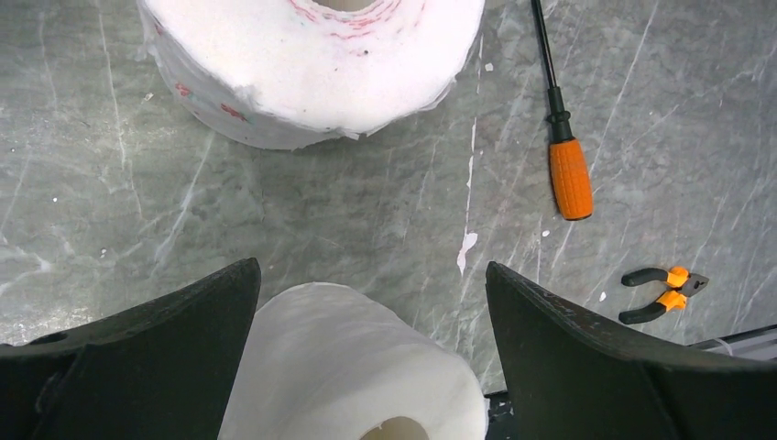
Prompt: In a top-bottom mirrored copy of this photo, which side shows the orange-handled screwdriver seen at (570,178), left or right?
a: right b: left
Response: a: right

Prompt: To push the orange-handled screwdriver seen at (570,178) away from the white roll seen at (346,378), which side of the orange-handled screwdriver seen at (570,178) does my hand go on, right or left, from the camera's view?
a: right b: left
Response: b: left

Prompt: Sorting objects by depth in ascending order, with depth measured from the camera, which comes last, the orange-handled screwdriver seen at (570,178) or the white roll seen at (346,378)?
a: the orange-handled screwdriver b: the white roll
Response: a: the orange-handled screwdriver

